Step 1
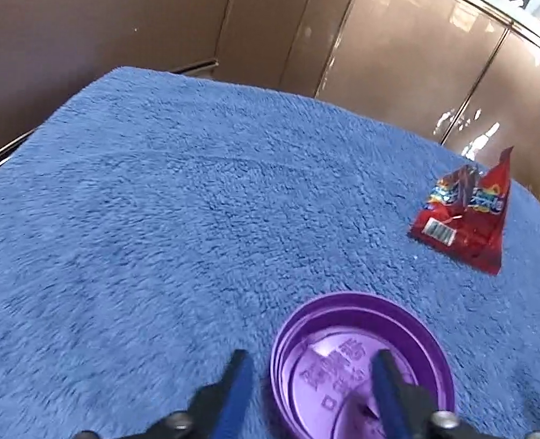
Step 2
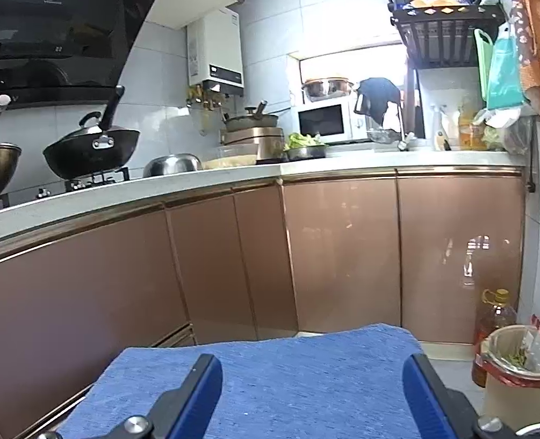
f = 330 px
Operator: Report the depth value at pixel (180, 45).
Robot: about 157.0 centimeters
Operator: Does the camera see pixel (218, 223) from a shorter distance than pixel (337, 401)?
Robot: no
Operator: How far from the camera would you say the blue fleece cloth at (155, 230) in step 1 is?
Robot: about 17.4 centimeters
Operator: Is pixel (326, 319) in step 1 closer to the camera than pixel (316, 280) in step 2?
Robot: yes
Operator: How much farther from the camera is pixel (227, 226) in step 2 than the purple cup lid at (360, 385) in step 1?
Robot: 87.9 centimeters
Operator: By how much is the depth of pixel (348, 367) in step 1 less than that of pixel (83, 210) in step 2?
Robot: 45.3 centimeters
